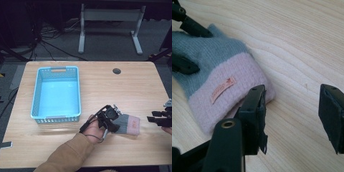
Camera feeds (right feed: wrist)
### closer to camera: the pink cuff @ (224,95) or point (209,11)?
The pink cuff @ (224,95) is closest.

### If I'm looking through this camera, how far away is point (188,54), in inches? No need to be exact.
It's about 8 inches away.

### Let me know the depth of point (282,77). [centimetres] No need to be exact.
Estimated at 19 centimetres.

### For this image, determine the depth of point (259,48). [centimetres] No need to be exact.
That's 22 centimetres.

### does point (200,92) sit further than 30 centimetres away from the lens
no

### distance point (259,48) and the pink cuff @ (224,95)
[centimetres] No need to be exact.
About 8 centimetres, straight-line.

